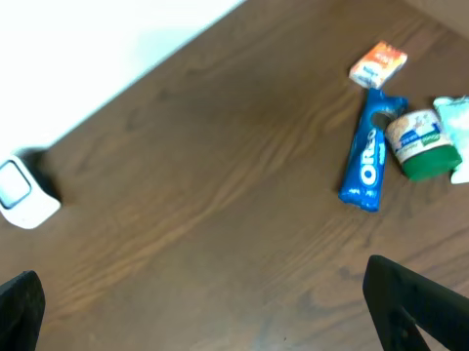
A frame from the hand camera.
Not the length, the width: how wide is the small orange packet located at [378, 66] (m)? About 0.055 meters
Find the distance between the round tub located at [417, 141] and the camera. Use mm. About 450 millimeters
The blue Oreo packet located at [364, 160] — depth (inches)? About 18.7 inches
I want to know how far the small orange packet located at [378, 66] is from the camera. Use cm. About 51.6 centimeters
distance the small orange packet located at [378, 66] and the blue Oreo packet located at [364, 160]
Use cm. About 16.7 centimeters
